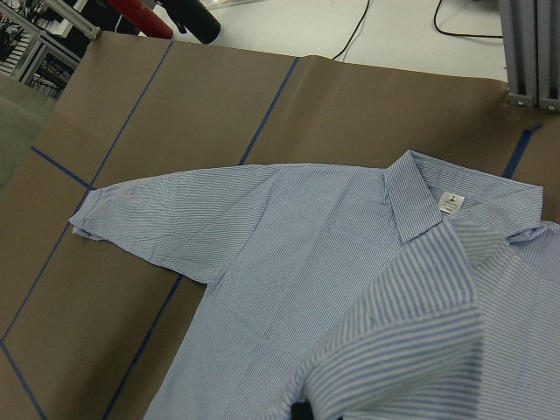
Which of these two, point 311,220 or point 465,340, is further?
point 311,220

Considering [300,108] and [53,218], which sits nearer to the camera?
[300,108]

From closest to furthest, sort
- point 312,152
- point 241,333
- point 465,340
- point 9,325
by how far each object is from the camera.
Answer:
1. point 465,340
2. point 241,333
3. point 312,152
4. point 9,325

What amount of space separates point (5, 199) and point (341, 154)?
100.8 centimetres

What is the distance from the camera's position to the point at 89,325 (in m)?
0.764

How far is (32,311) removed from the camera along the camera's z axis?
87.4cm

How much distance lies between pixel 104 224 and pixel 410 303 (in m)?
0.803

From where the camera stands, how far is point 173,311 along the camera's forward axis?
2.191 ft

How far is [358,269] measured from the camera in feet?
1.721

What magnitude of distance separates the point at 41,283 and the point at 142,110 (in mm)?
444

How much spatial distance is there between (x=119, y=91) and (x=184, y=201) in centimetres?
44.4

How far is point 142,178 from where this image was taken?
83.7 centimetres

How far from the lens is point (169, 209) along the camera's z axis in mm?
758

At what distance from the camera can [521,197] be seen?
44.6 cm

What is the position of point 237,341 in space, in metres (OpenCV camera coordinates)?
(-0.062, 0.191, 0.581)

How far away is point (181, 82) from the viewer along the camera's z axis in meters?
0.881

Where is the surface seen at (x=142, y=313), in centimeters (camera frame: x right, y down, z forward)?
(-24.2, 18.3, 70.4)

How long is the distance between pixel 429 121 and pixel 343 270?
0.233 meters

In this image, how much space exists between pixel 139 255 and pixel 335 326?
2.164 ft

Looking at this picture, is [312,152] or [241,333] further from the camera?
[312,152]

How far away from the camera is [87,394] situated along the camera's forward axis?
704mm

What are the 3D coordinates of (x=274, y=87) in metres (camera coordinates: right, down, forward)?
(-0.012, -0.219, 0.726)

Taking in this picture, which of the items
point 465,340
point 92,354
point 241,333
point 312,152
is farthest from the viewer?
point 92,354
